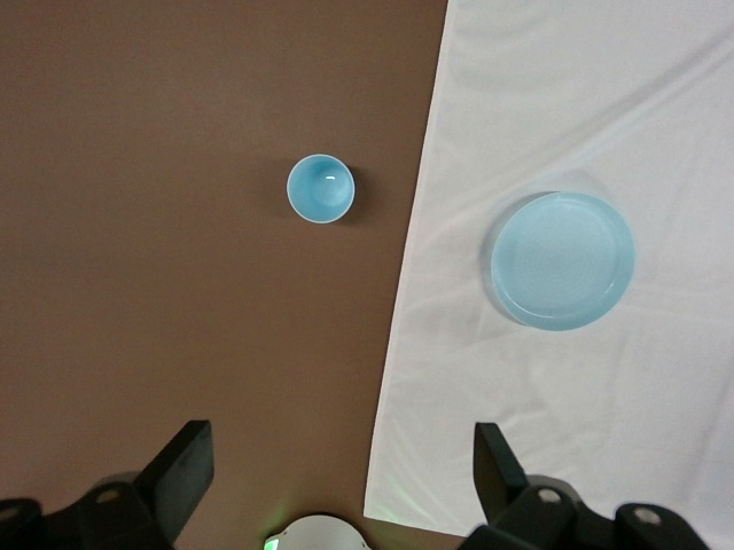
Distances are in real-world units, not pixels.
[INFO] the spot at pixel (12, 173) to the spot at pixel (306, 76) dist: 0.418 m
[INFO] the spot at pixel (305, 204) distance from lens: 0.557 m
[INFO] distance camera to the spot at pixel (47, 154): 0.583 m
